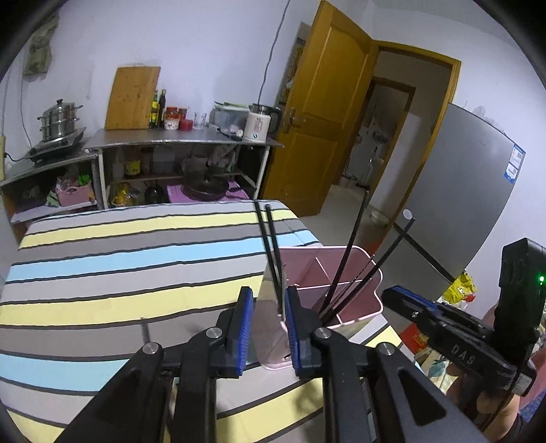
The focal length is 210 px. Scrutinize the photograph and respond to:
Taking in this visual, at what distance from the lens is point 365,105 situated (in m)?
2.593

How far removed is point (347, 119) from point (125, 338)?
200.8 centimetres

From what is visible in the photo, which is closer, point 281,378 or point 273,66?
point 281,378

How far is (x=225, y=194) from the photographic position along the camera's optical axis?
52.53 inches

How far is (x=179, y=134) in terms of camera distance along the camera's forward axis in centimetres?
102.2

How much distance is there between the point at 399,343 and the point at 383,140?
13.072 feet

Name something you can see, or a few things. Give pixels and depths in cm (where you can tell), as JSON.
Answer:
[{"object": "striped tablecloth", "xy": [119, 258], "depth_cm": 31.2}, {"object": "grey fridge", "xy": [454, 190]}, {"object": "open wooden door", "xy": [320, 112], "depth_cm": 137.8}, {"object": "metal shelf", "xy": [177, 139], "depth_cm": 92.7}]

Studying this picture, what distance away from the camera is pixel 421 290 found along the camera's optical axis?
0.901 m

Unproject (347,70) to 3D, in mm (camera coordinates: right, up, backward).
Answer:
(615, 1341, -1193)

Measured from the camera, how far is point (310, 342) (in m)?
0.076

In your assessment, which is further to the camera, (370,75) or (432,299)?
(370,75)

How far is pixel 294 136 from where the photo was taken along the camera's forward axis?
55.23 inches

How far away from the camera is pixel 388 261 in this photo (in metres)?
1.084

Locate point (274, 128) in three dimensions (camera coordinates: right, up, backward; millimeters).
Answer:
(22, 686, -1184)

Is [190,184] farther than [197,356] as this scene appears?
Yes

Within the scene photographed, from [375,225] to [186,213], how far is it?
8.535ft

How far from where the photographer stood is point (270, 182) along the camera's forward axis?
1.565 m

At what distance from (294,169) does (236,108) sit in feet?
2.242
